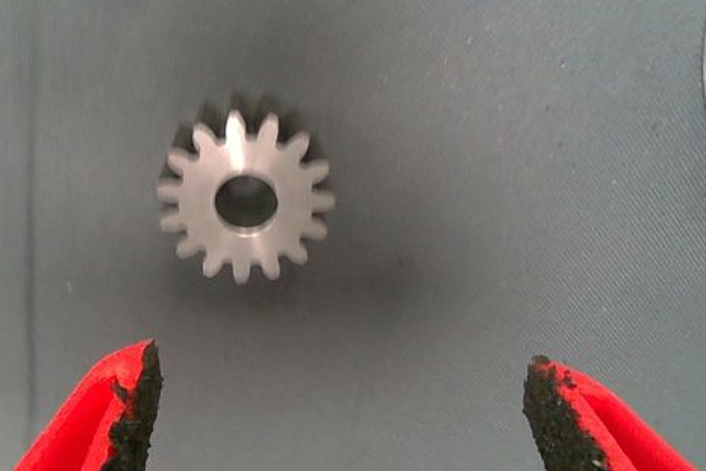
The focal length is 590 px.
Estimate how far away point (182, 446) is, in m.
0.210
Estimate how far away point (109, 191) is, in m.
0.166
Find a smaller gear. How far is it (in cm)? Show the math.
Location: (246, 202)
Edges: (237, 110), (253, 264)
Span in pixels = sqrt((253 - 237)^2 + (264 - 110)^2) = 155 px
Real span: about 3.9 cm
Distance = focal length * real span / span in pixels = 590 * 3.9 / 155 = 14.8 cm
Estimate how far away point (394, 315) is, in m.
0.193
